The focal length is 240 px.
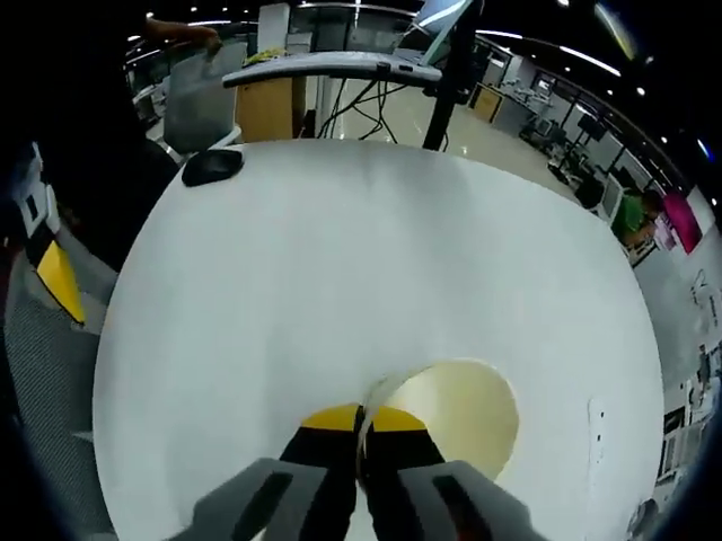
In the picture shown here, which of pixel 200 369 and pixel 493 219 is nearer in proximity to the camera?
pixel 200 369

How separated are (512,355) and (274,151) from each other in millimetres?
414

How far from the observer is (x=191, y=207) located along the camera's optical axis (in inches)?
9.07

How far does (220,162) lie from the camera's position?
10.04 inches

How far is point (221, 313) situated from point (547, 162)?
15.469ft

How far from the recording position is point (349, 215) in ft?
0.810

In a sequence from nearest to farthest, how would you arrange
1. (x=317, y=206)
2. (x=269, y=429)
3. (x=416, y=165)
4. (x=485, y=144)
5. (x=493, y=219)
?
(x=269, y=429)
(x=317, y=206)
(x=493, y=219)
(x=416, y=165)
(x=485, y=144)

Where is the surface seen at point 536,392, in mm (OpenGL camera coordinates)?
(176, -105, -173)

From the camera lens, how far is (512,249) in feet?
0.874

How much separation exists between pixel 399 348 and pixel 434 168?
0.297 meters

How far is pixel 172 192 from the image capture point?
0.244 m

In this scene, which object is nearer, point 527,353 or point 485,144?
point 527,353

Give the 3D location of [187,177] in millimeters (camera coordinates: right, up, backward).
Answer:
(-252, 161, -246)

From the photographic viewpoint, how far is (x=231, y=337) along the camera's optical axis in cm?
16.6

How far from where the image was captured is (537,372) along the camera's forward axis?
0.185 m

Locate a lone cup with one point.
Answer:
[457,415]

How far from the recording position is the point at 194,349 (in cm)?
15.5

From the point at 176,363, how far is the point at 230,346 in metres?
0.056
